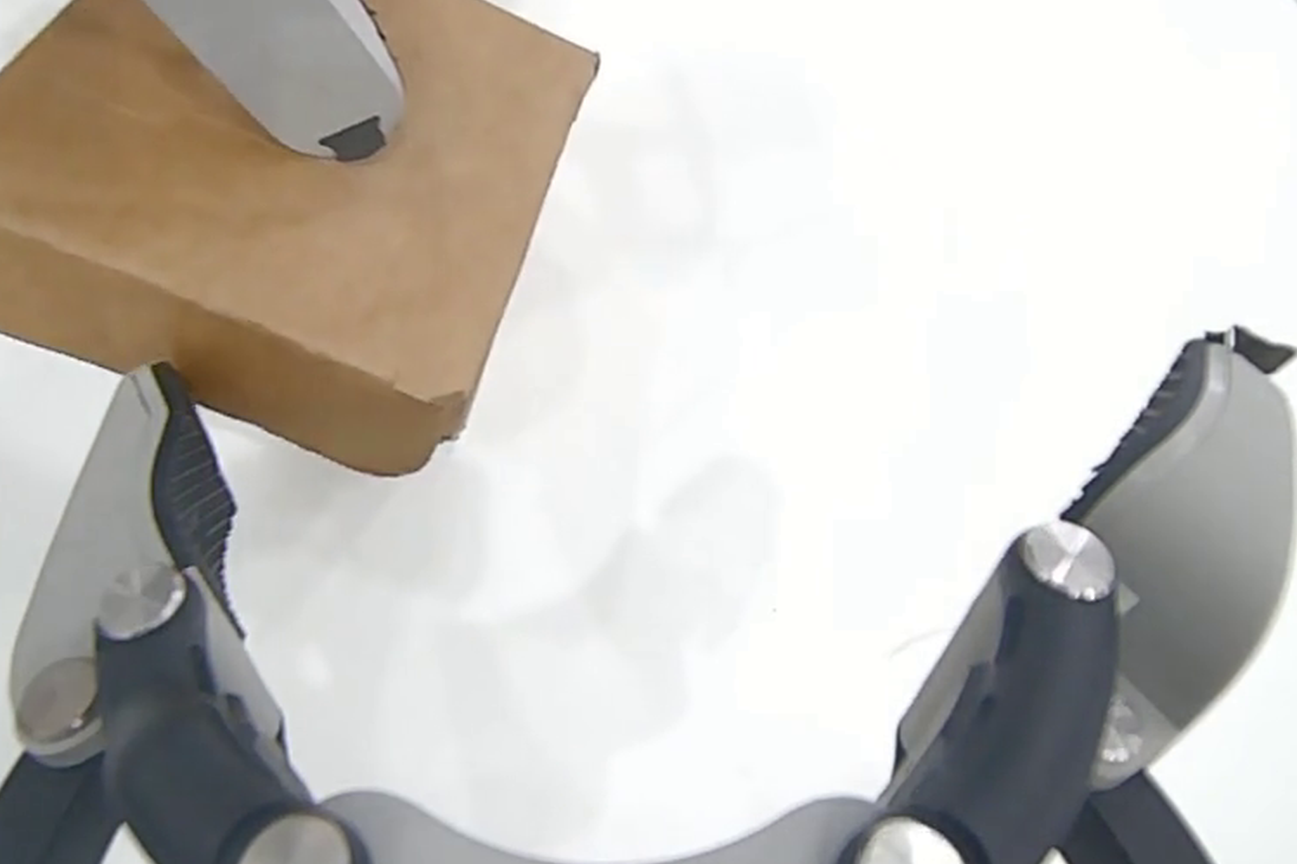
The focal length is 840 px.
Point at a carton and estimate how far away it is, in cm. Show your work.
Position in the image: (80, 156)
Endpoints: (4, 68), (520, 268)
Size in pixels = √((520 − 4)² + (268 − 68)²) = 553 px
Physical size ≈ 8.0 cm
Depth = focal length × physical size ÷ size in pixels = 840 × 8.0 ÷ 553 = 12.2 cm
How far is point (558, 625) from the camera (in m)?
0.228
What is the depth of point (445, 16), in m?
0.152
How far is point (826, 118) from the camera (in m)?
0.262
